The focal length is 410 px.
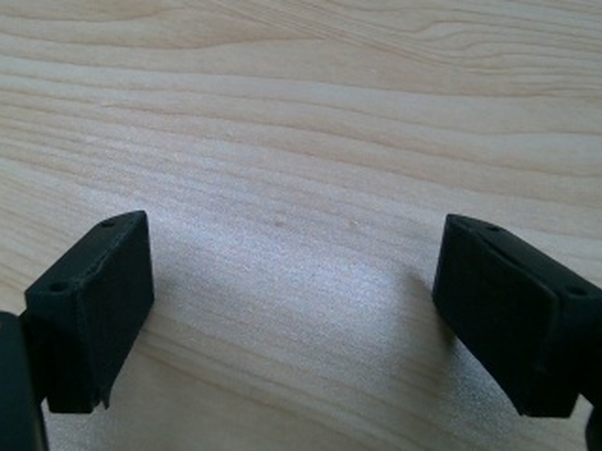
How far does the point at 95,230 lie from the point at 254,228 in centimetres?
4.5

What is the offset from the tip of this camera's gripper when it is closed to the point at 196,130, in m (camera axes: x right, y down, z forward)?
(-0.031, -0.036, 0.014)

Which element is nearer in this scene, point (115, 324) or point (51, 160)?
point (115, 324)

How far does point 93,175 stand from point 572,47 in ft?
0.573

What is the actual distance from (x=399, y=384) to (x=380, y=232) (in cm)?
4.0

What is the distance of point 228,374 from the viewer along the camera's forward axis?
9.4cm

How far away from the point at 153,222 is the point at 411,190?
2.93 inches

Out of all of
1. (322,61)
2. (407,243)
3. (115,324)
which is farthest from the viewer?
(322,61)

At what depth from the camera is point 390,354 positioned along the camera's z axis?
100 mm

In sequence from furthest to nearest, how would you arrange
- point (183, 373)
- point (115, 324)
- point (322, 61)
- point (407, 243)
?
point (322, 61) > point (407, 243) > point (183, 373) > point (115, 324)

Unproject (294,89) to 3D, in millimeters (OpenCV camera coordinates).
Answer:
(-2, -46, 138)

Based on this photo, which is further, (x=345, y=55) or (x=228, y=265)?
(x=345, y=55)

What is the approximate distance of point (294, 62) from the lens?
144mm

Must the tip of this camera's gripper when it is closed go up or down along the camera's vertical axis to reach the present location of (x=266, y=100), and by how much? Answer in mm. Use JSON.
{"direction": "up", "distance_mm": 48}

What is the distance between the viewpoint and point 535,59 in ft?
0.510

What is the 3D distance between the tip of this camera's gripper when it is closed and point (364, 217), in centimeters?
2.2

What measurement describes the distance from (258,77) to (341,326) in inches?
3.46

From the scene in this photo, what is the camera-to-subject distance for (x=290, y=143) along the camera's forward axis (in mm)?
127

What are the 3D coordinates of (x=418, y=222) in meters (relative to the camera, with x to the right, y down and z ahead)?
(0.032, -0.001, 0.118)

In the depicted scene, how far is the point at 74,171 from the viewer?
11.5cm

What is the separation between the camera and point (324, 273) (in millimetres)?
108

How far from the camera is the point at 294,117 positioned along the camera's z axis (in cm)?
13.2

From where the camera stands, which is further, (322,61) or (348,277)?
(322,61)

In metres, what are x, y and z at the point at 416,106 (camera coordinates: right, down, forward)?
(0.038, -0.040, 0.139)

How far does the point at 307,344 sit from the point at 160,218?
2.05 inches

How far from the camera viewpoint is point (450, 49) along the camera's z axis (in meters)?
0.154

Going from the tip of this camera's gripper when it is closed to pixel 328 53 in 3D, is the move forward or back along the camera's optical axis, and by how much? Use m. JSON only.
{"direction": "forward", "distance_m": 0.035}
